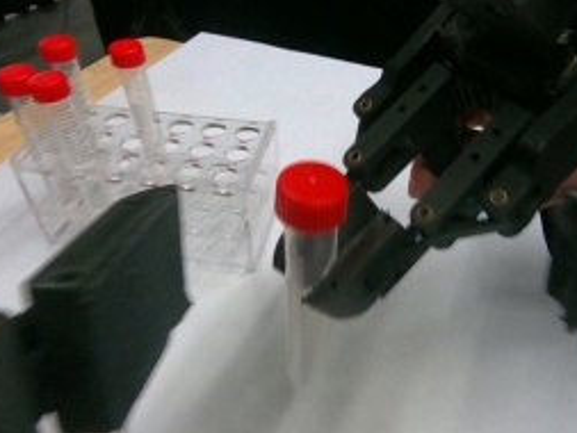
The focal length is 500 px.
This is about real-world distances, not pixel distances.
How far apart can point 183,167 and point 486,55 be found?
21.2cm

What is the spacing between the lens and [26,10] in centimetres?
227.1

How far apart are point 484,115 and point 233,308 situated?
0.202 meters

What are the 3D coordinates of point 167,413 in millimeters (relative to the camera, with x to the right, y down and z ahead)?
(-64, 105, 272)

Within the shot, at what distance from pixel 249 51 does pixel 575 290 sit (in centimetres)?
56.2

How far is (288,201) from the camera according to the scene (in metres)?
0.141

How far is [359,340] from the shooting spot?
299 millimetres

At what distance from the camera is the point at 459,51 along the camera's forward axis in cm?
16.2

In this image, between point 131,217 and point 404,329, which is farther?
point 404,329

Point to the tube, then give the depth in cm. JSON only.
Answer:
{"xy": [306, 267], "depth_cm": 15.3}

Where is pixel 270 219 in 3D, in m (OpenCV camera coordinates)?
(-0.013, 0.002, 0.373)

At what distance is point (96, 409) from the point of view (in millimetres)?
74

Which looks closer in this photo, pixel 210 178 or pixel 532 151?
pixel 532 151

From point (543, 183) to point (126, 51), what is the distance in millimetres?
260

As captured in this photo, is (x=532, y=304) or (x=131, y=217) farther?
(x=532, y=304)

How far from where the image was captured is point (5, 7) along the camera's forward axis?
7.157 feet

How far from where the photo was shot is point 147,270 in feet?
0.272

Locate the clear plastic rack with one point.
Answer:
(204, 169)

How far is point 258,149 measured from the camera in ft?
1.075
